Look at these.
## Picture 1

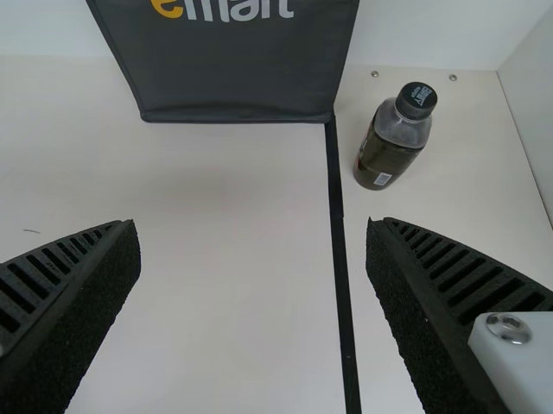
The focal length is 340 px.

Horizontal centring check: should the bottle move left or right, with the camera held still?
left
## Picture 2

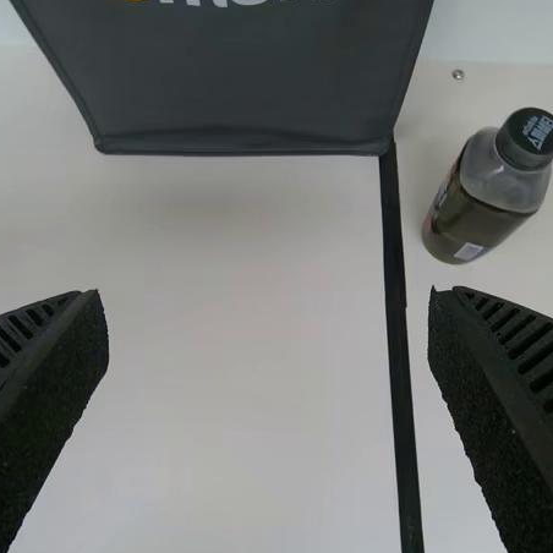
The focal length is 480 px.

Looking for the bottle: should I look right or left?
right
